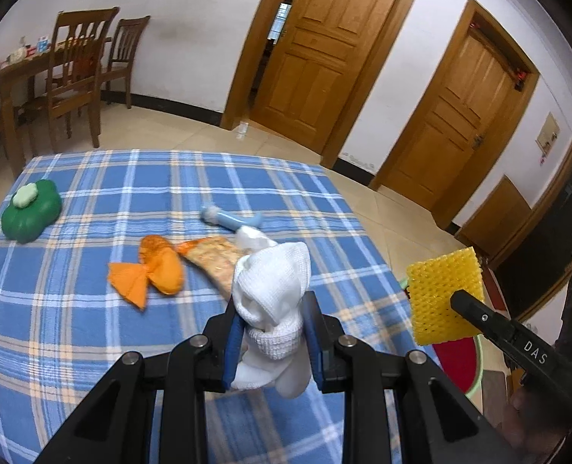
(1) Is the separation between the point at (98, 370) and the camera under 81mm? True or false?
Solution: False.
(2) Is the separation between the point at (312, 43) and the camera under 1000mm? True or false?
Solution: False.
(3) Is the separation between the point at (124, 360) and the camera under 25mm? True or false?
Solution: False.
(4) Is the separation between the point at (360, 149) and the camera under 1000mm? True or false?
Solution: False.
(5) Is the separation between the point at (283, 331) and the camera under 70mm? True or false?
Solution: False.
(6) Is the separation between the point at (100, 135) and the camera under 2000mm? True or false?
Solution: True.
